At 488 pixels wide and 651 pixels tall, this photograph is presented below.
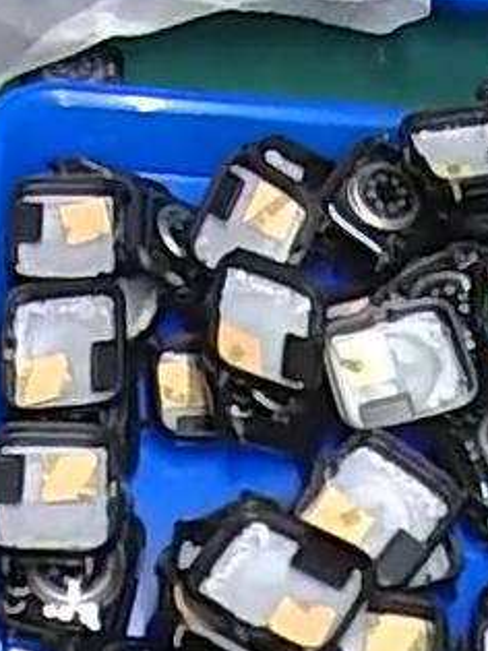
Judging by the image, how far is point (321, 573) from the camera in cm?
33.8

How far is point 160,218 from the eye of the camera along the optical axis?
398 millimetres

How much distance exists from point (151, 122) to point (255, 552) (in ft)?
0.535

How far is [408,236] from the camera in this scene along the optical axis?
16.00 inches

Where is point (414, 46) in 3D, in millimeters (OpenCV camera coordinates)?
(69, -114, 507)

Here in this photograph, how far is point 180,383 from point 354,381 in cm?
5.3

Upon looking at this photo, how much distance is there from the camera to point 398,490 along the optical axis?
365mm

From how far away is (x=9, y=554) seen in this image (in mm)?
330

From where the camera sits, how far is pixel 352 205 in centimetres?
40.6

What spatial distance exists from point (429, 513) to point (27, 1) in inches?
9.28

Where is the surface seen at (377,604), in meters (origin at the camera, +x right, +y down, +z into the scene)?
(0.035, 0.073, 0.336)

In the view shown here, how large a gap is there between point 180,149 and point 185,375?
91mm

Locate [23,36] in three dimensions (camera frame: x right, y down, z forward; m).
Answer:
(-0.081, -0.107, 0.450)

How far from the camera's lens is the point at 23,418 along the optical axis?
35.6 cm

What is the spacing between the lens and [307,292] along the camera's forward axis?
1.267ft

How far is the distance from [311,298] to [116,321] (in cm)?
6.0

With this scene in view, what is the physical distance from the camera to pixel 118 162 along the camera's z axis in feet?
1.431
